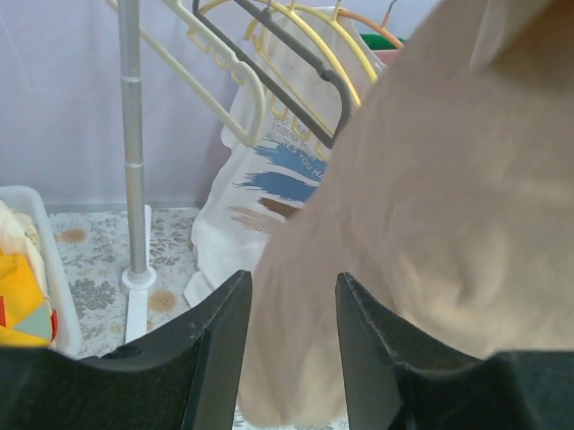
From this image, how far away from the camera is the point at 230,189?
29.29 inches

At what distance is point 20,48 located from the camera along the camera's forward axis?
59.7 cm

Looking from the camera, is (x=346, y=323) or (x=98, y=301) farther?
(x=98, y=301)

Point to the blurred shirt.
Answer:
[459, 185]

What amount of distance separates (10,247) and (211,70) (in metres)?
0.421

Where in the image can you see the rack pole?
(128, 134)

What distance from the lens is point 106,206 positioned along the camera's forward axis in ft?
2.664

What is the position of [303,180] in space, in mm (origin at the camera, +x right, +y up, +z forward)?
(29, 58, 669)

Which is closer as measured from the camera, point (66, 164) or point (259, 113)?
point (259, 113)

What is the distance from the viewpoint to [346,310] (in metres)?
0.117

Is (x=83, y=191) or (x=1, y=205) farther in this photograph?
(x=83, y=191)

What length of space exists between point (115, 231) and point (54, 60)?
1.013 ft

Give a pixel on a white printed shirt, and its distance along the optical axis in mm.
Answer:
(266, 185), 719 mm

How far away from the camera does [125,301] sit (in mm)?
659

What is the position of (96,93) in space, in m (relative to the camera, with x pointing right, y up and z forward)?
(-0.319, 0.204, 0.674)

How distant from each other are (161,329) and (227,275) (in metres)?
0.651

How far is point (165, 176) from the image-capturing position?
2.723 feet

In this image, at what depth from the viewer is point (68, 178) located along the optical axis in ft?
2.507

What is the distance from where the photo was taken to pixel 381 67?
1.697 feet

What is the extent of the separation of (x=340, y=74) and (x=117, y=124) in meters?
0.473
